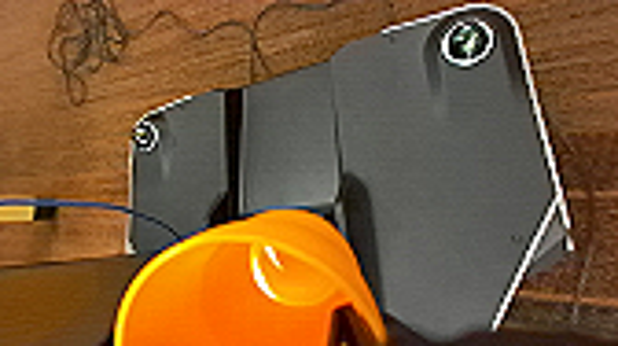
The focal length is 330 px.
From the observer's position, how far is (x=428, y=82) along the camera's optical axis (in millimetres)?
414

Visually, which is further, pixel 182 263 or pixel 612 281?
pixel 612 281

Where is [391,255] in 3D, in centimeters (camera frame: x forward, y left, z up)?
(39.7, -10.0, -9.9)

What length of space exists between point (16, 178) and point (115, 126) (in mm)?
565

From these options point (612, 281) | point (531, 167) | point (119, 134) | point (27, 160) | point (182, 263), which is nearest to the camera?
point (182, 263)

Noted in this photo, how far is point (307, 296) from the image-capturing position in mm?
160

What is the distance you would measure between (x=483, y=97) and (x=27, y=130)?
1.51 m

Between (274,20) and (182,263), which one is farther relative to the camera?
(274,20)

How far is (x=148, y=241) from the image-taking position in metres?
0.58

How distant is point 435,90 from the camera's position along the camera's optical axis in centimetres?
40.9

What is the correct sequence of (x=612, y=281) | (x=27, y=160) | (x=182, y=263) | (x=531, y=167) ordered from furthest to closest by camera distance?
(x=27, y=160) > (x=612, y=281) > (x=531, y=167) > (x=182, y=263)

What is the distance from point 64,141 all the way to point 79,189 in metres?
0.18

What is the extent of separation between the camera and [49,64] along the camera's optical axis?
3.687 feet

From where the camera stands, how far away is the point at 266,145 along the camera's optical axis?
0.56 metres

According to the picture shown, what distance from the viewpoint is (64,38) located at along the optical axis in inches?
42.55

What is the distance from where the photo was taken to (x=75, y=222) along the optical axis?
108.0 centimetres

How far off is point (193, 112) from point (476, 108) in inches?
17.77

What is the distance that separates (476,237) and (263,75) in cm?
60.0

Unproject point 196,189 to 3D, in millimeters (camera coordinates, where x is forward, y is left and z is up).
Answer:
(556, 186, -28)

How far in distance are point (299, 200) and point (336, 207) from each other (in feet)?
0.39

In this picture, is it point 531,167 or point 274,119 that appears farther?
point 274,119

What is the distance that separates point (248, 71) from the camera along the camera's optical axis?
835 millimetres

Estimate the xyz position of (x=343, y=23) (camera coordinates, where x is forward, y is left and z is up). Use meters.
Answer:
(0.678, -0.073, 0.305)
